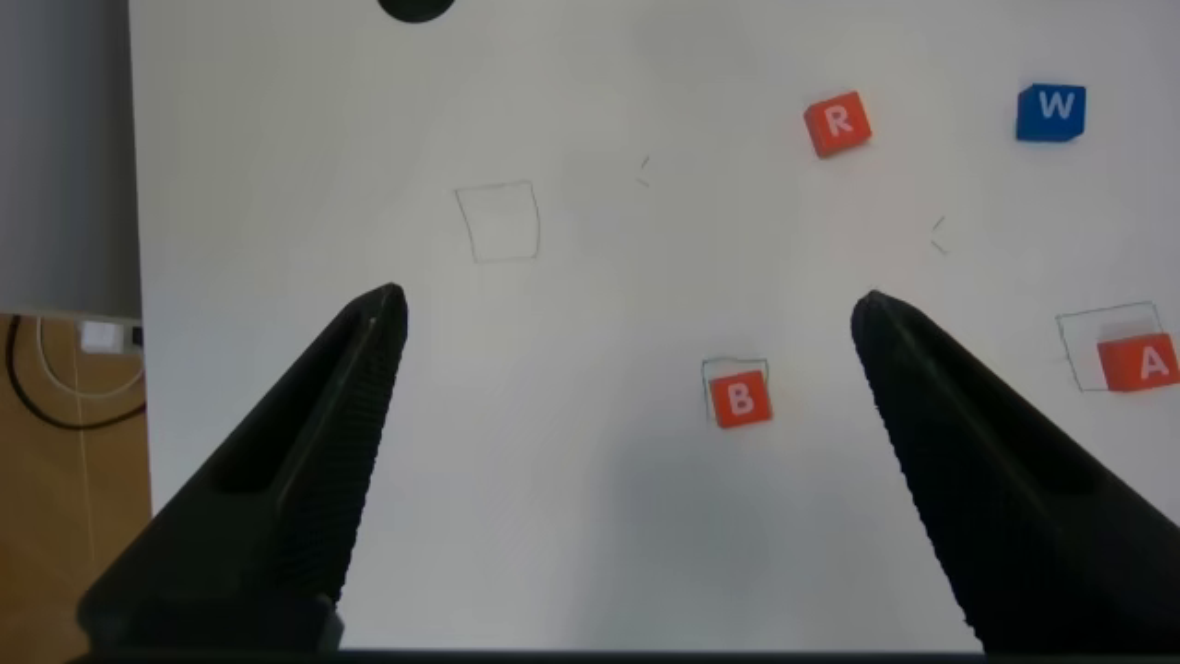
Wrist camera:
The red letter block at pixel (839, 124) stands 2 cm high.
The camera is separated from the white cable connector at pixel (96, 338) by 98 cm.
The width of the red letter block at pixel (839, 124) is 3 cm.
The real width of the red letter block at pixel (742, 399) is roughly 3 cm.
